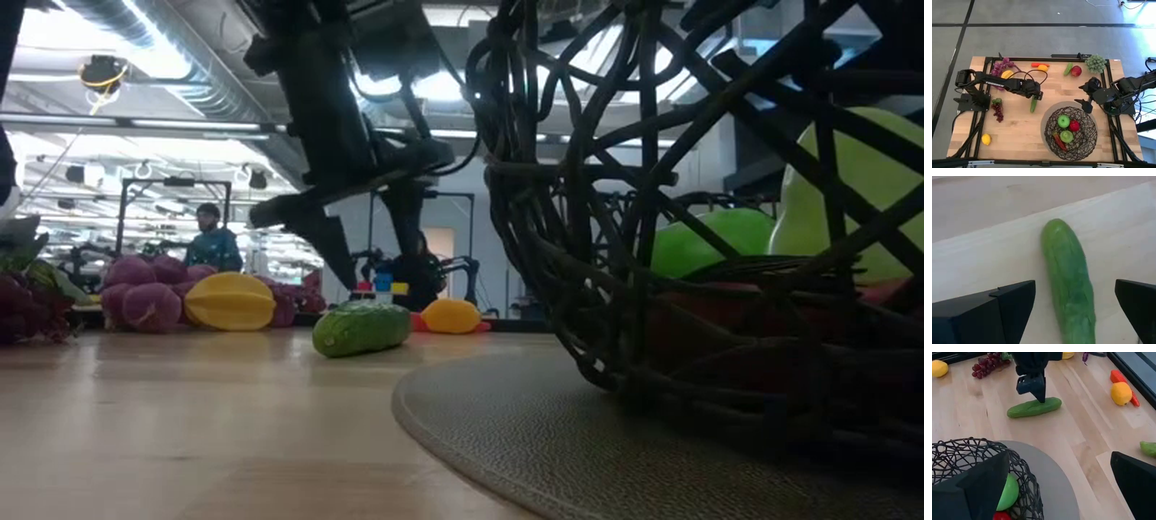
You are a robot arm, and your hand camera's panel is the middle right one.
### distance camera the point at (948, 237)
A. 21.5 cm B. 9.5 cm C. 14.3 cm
C

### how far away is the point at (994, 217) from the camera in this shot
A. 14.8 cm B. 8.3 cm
A

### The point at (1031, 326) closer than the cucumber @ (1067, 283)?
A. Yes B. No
B

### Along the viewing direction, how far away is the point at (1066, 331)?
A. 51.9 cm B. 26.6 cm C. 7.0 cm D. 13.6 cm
D

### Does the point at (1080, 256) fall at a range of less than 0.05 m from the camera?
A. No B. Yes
A

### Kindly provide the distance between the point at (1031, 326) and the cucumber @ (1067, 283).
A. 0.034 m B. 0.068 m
B

